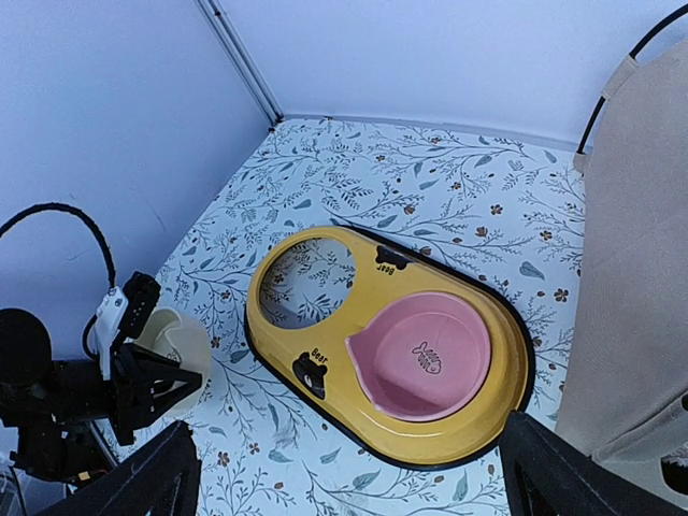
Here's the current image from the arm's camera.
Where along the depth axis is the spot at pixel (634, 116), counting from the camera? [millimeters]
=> About 239 mm.
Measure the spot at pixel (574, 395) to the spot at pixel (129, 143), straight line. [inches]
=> I get 29.1 in.
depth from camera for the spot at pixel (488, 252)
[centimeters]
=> Around 40.9 cm.
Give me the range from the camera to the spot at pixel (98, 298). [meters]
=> I'd estimate 0.592 m.
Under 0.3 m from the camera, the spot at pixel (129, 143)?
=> no
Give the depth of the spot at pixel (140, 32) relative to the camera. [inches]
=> 20.0 in.
